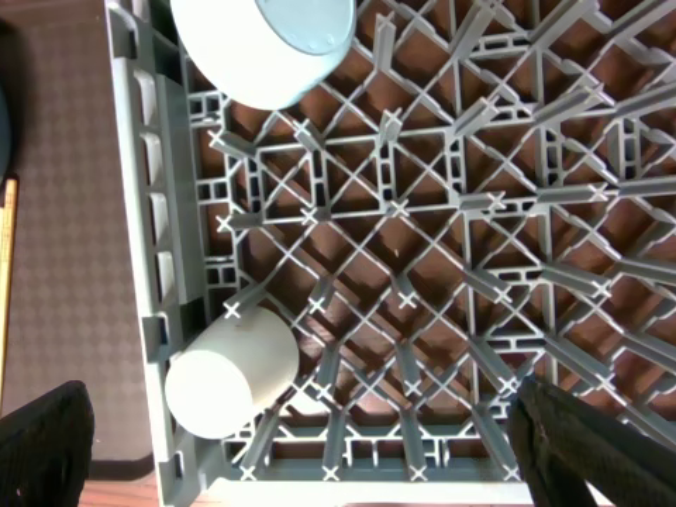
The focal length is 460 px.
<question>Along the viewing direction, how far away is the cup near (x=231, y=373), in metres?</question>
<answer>0.273</answer>
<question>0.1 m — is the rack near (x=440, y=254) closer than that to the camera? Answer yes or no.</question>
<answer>No.</answer>
